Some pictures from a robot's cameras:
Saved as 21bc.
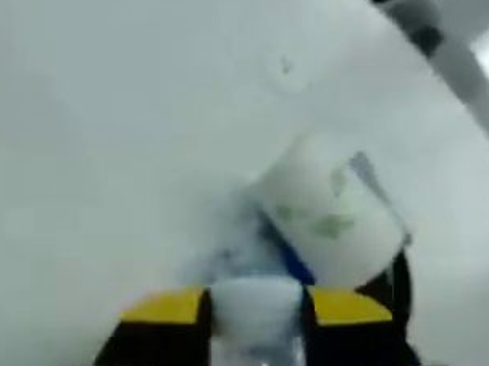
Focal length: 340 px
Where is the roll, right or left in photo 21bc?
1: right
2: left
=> 1
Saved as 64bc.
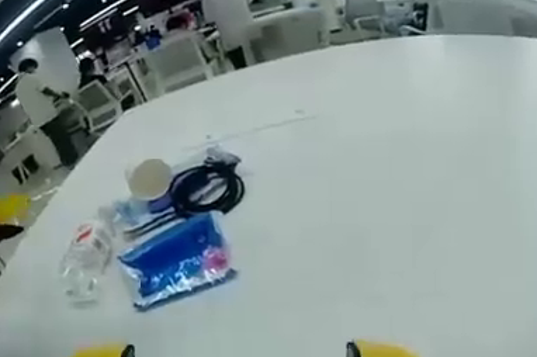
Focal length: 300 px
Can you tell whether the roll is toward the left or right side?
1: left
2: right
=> 1
